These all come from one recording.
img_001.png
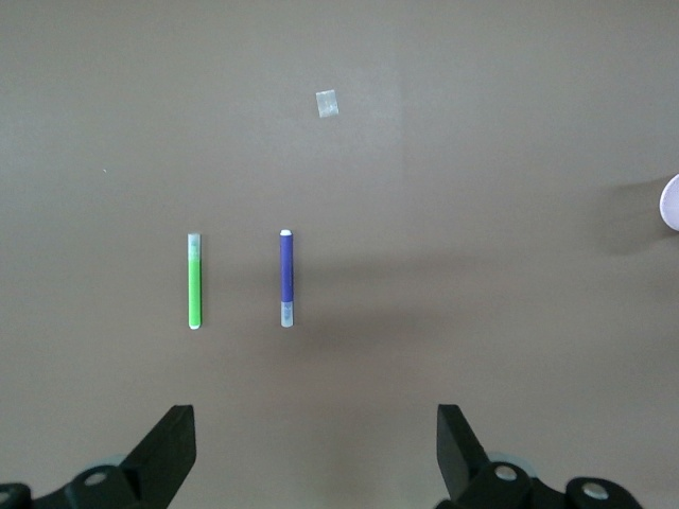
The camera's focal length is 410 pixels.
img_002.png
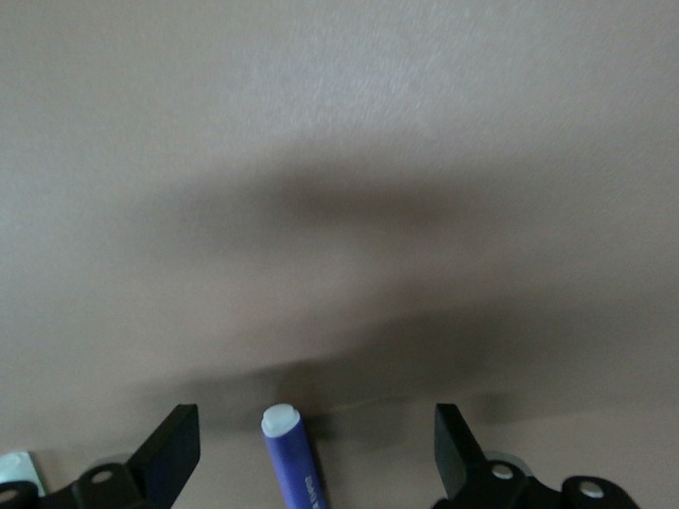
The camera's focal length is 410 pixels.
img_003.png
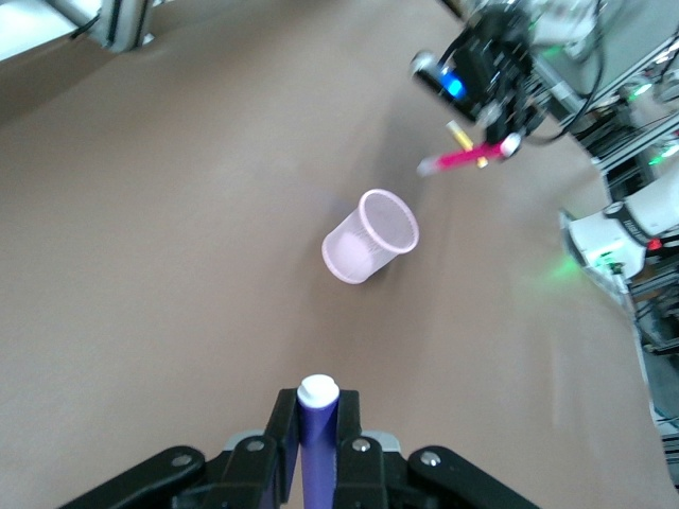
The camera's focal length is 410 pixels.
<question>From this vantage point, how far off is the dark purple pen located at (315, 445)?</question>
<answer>About 14.9 cm</answer>
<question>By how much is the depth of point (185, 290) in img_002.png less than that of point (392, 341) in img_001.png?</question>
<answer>42.2 cm</answer>
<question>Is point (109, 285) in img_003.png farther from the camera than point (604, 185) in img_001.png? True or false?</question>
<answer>False</answer>
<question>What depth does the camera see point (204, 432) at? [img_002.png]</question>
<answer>About 16.7 cm</answer>
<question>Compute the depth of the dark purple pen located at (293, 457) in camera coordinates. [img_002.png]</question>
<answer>About 15.4 cm</answer>
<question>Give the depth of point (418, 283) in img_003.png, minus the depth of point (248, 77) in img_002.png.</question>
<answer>50.9 cm</answer>
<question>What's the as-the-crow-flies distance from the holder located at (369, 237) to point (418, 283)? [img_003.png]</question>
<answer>About 18.1 cm</answer>
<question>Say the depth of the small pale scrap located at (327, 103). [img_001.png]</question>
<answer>About 51.2 cm</answer>
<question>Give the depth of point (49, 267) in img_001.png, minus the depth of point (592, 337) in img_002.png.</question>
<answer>42.1 cm</answer>
